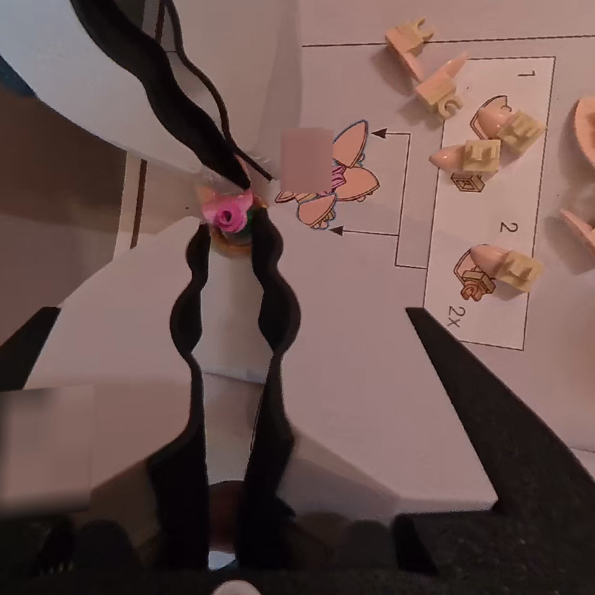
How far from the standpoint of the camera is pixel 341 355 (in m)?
0.086

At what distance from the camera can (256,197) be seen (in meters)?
0.150

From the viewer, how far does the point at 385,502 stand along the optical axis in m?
0.067

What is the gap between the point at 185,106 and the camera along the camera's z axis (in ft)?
0.400

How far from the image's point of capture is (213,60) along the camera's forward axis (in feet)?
0.328

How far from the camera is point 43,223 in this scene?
171 mm

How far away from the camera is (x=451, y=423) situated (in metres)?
0.078

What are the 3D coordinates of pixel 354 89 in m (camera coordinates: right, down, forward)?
(0.015, -0.061, 0.145)

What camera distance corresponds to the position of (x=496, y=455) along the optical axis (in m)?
0.074

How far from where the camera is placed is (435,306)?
0.142 metres
